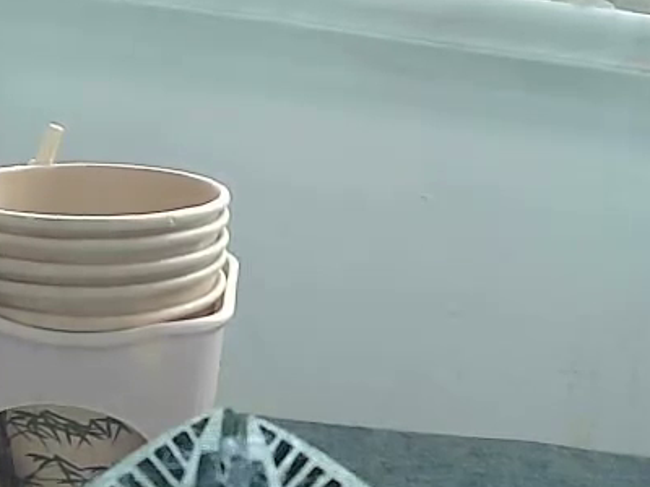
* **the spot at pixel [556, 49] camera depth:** 41.5 centimeters.
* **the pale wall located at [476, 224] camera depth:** 45.4 centimeters.
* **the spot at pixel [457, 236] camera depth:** 45.6 centimeters.
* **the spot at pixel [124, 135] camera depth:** 43.6 centimeters.
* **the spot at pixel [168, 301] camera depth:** 17.7 centimeters.
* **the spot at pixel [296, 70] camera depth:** 42.9 centimeters.
